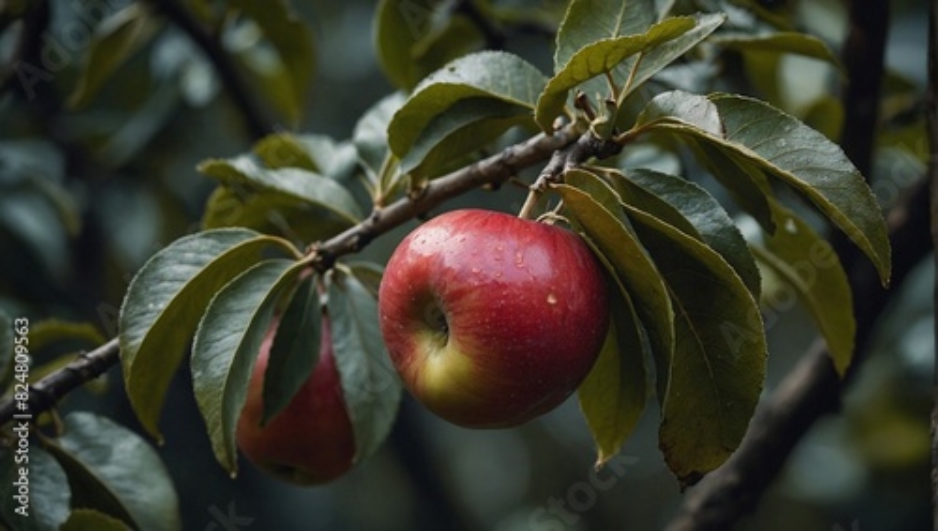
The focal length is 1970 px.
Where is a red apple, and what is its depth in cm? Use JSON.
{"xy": [492, 316], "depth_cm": 63.7}
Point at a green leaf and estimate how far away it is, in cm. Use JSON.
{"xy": [704, 351], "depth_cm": 65.5}
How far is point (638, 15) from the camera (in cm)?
71.4
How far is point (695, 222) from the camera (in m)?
0.668
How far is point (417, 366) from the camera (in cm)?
66.3
